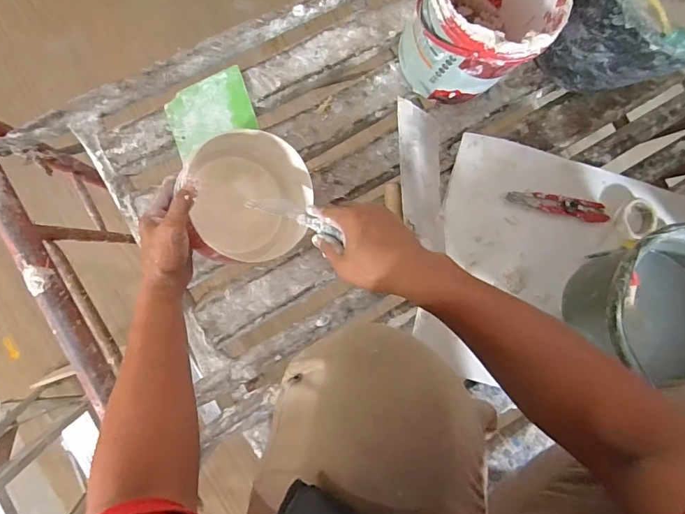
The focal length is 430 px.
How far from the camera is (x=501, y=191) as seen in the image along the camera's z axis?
26.99 inches

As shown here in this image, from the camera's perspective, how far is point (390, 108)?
26.59 inches

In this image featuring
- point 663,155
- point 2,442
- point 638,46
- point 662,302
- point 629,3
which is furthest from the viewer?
point 2,442

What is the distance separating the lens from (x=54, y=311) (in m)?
0.602

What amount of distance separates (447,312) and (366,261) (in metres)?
0.089

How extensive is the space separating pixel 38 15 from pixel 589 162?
2488mm

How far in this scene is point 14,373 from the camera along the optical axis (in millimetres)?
1966

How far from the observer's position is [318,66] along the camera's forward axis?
0.665 m

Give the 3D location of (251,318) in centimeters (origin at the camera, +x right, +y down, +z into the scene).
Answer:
(-13.5, 9.0, 64.2)

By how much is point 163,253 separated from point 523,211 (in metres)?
0.542

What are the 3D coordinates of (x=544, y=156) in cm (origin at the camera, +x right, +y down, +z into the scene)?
(33.0, -16.5, 69.8)

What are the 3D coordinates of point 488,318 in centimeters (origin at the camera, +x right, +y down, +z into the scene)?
(12.7, 5.2, 38.5)

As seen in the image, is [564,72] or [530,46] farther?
[564,72]

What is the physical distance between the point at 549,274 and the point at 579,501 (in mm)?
360

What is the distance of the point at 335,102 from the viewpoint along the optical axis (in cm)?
67.2

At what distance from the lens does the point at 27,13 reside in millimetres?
1941

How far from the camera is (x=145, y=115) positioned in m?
0.627

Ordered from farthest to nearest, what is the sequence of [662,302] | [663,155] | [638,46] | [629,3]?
[663,155] → [662,302] → [638,46] → [629,3]

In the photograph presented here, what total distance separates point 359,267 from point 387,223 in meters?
0.054

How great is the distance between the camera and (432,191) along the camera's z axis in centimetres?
66.5

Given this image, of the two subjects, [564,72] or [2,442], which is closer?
[564,72]

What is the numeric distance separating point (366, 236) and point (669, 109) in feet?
2.194

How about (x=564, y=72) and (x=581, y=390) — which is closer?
(x=581, y=390)
